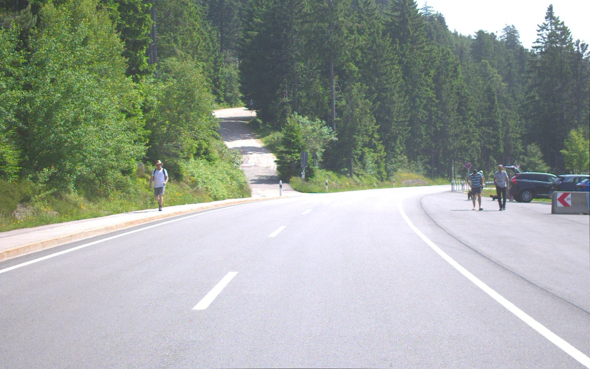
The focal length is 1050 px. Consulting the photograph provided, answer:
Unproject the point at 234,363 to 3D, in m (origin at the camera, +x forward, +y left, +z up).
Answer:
(8.33, 0.46, -1.43)

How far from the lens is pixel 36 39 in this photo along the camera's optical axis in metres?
38.2

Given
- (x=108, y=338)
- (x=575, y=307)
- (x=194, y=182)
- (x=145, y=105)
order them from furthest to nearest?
(x=194, y=182)
(x=145, y=105)
(x=575, y=307)
(x=108, y=338)

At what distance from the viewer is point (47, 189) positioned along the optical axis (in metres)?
31.3

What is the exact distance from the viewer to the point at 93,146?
109ft

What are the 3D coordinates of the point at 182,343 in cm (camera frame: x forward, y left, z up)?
(910, 96, -140)

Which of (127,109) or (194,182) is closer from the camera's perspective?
(127,109)

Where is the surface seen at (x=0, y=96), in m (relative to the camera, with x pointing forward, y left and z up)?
(30.77, 8.55, 2.46)

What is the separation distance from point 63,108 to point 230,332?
80.1 feet

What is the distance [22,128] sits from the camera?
33.0m

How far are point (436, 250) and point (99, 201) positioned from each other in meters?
19.2

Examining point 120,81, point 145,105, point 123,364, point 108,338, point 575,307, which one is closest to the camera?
point 123,364

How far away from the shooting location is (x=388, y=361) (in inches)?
332

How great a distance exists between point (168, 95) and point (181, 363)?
47064 mm

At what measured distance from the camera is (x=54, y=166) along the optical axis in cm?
3362

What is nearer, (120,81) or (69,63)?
(69,63)

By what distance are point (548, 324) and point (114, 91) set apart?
2605 centimetres

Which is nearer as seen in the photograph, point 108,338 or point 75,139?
point 108,338

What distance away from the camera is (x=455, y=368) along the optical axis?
8.15 meters

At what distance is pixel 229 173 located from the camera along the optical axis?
2489 inches

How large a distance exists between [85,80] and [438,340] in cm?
2559

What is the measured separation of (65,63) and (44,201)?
458 centimetres

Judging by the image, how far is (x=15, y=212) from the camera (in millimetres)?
28572
